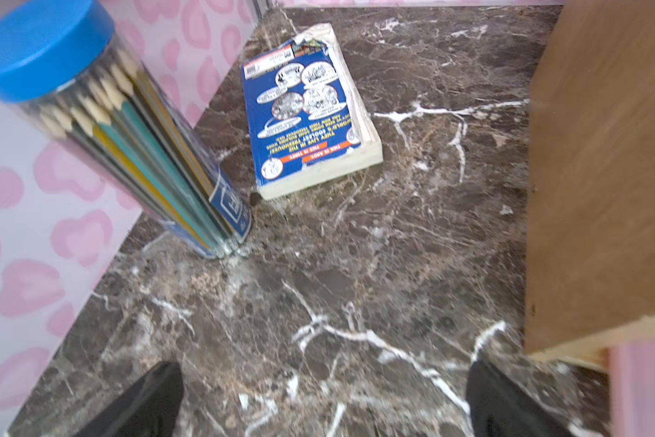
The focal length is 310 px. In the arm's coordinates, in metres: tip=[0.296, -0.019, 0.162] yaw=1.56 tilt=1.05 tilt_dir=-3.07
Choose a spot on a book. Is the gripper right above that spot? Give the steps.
Book: at (315, 141)
Where the gripper would land: (352, 398)
Gap right in the picture ≈ -0.024 m
Gap up in the picture ≈ 0.210 m
Picture right, in the arm's axes = (cos(yaw), sin(yaw)) = (cos(1.56), sin(1.56)) = (0.011, 1.000)
Picture up, in the arm's axes = (-sin(yaw), cos(yaw)) = (-1.000, 0.011)
Move = gap right · picture right + gap up · picture up = -0.024 · (0.011, 1.000) + 0.210 · (-1.000, 0.011) = (-0.210, -0.022) m
Target = tip + move = (0.296, -0.019) + (-0.210, -0.022) = (0.086, -0.041) m
Length of the move = √((-0.210)² + (-0.022)²) = 0.211 m
Lined up (within 0.02 m)? 0.211 ≥ 0.02, so no
